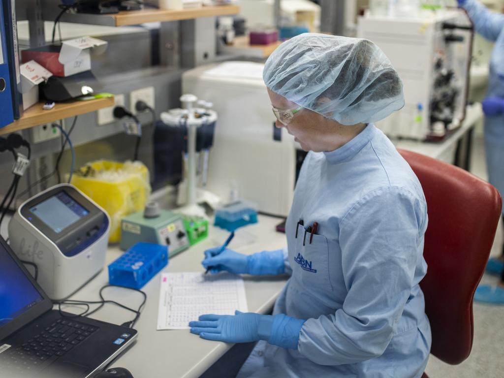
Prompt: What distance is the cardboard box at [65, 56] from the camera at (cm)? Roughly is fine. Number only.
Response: 198

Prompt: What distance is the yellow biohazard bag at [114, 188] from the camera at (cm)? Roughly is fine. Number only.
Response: 223

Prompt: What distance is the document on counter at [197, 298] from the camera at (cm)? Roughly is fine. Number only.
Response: 199

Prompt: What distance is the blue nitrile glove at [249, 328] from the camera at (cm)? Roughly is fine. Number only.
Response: 184

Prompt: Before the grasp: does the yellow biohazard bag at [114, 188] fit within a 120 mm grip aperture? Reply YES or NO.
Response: NO

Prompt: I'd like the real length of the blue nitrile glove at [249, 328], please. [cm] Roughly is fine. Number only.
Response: 24

